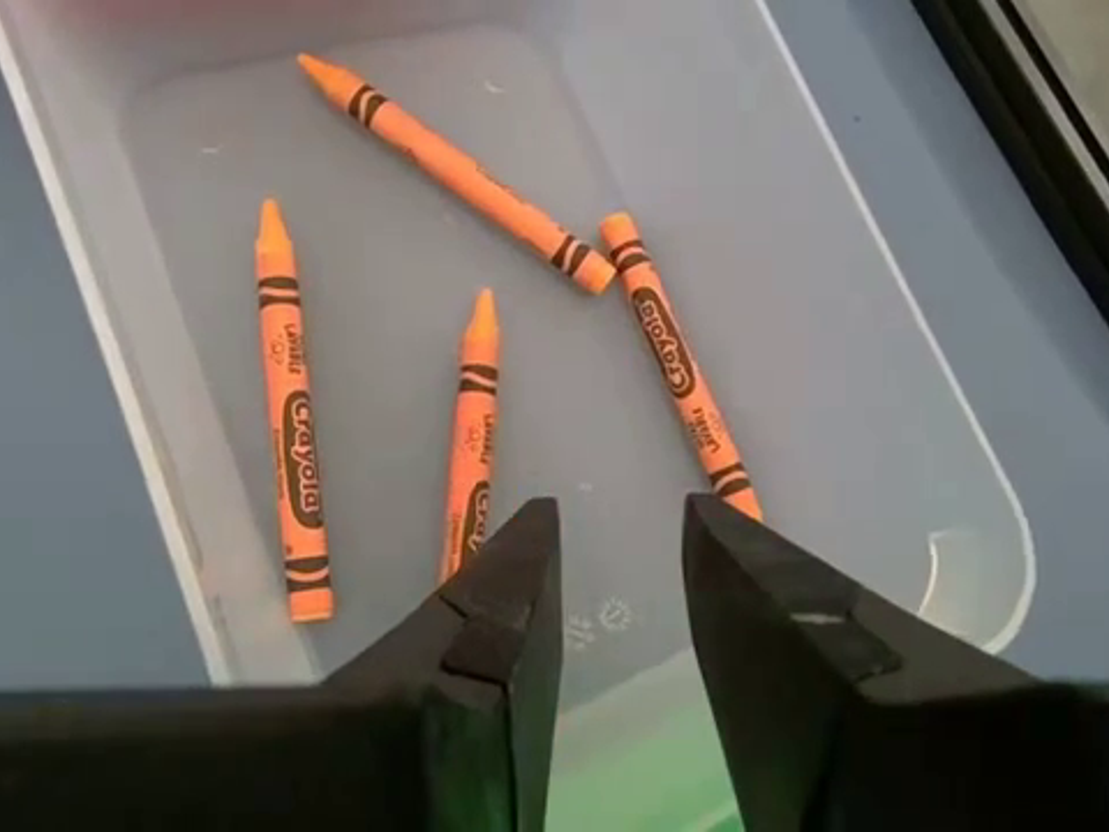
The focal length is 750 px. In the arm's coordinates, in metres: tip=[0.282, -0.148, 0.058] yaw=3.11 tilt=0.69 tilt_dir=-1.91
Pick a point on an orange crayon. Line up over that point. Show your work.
Orange crayon: at (280, 310)
Where the gripper would land: (532, 577)
Error right in the picture ≈ -0.059 m
Error up in the picture ≈ 0.054 m
Picture right, in the arm's axes = (cos(yaw), sin(yaw)) = (cos(3.11), sin(3.11)) = (-1.000, 0.032)
Picture up, in the arm's axes = (-sin(yaw), cos(yaw)) = (-0.032, -1.000)
Move = error right × picture right + error up × picture up = -0.059 × (-1.000, 0.032) + 0.054 × (-0.032, -1.000) = (0.057, -0.056) m
New position = tip + move = (0.282, -0.148) + (0.057, -0.056) = (0.339, -0.204) m
Distance to move = √(0.057² + (-0.056)²) = 0.080 m
Already lined up (within 0.02 m)? 0.080 ≥ 0.02, so no
